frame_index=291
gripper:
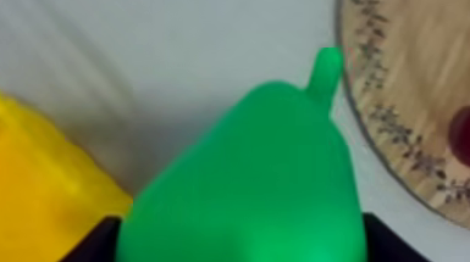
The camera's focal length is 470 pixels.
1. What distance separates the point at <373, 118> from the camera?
13.8 inches.
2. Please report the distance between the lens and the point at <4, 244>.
16.1 inches.
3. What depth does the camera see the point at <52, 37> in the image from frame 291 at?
16.1 inches.
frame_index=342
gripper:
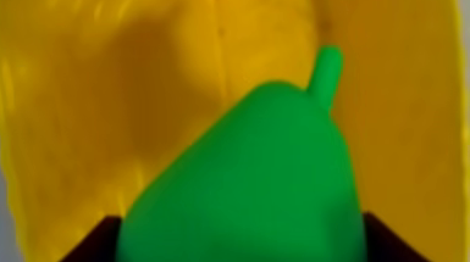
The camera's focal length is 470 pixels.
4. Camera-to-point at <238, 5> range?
10.7 inches.
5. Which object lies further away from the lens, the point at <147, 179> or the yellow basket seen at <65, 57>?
The point at <147, 179>.
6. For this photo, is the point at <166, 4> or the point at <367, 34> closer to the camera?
The point at <367, 34>.
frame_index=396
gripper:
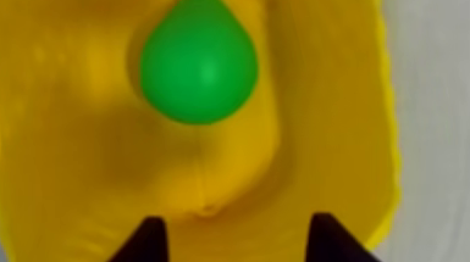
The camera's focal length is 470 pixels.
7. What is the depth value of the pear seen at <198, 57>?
9.4 inches.
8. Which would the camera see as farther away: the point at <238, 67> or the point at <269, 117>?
The point at <269, 117>.
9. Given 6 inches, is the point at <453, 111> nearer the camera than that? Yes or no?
No.
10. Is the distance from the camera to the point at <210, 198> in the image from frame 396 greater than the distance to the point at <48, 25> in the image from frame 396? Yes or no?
Yes.
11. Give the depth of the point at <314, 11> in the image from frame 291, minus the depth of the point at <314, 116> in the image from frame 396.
3.7 inches.
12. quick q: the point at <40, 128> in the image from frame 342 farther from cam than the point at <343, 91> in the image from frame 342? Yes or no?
No.
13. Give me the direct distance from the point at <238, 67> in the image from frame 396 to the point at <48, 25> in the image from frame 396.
4.5 inches.
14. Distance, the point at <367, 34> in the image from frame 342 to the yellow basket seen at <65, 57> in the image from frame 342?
6.0 inches.
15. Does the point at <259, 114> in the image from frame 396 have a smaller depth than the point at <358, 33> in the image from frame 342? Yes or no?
No.
